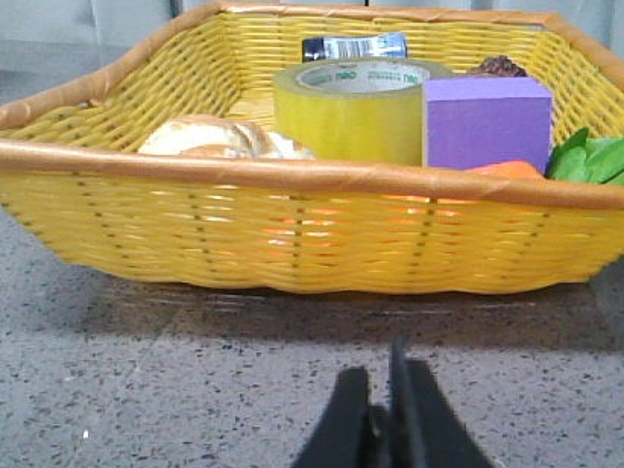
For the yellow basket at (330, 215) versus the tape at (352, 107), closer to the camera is the yellow basket.
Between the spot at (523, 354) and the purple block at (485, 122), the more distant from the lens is the purple block at (485, 122).
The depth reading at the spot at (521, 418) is 25 cm.
